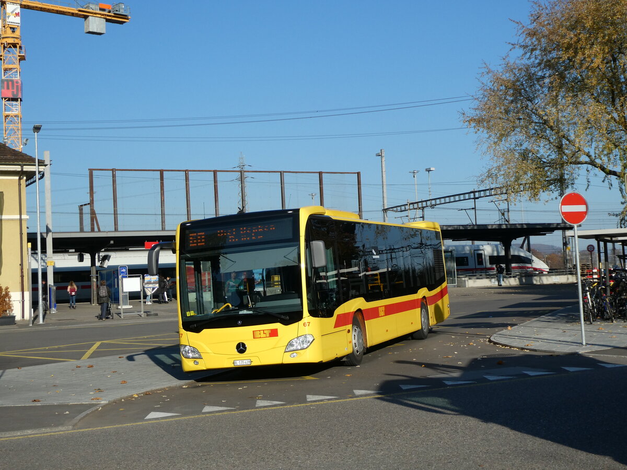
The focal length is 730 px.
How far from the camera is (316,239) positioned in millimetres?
12328

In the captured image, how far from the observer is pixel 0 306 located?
3397cm

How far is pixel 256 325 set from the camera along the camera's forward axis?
1169 centimetres

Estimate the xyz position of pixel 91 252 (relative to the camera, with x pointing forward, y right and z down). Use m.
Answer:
(50.06, -15.34, 1.21)

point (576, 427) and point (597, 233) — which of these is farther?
point (597, 233)

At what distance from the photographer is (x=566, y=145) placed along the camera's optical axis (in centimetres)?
2784

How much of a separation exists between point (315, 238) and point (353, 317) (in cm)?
199

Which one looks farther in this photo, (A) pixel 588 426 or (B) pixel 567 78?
(B) pixel 567 78

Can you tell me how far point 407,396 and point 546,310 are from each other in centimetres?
1642

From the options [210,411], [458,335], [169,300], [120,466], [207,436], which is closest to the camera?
[120,466]

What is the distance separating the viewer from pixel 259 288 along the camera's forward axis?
38.9 ft

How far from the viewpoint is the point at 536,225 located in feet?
186

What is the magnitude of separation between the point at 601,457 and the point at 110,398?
7.27m

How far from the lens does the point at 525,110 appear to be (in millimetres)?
29391

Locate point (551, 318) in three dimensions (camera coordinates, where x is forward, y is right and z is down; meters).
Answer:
(19.91, 6.53, 2.30)

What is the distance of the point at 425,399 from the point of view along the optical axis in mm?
9305

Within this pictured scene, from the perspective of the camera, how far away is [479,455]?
6.23m

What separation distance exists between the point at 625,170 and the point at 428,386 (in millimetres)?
19946

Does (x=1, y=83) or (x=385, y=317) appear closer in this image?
(x=385, y=317)

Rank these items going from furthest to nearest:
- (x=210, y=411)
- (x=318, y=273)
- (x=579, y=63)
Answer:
(x=579, y=63) > (x=318, y=273) > (x=210, y=411)

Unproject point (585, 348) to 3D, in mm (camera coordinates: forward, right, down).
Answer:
(13477, 5050, 2110)

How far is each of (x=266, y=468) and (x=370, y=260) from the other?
8.86 m

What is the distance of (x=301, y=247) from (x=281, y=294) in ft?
2.70
